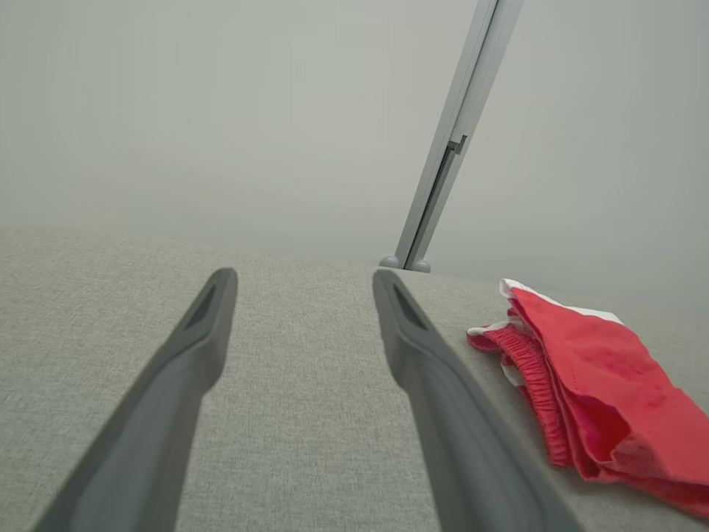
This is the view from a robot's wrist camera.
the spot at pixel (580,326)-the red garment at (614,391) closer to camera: The red garment at (614,391).
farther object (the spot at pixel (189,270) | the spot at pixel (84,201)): The spot at pixel (84,201).
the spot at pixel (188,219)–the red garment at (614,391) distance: 26.8 inches.
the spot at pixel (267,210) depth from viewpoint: 27.5 inches.
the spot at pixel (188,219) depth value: 27.0 inches.
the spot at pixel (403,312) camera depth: 3.5 inches.
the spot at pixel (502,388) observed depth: 11.9 inches.
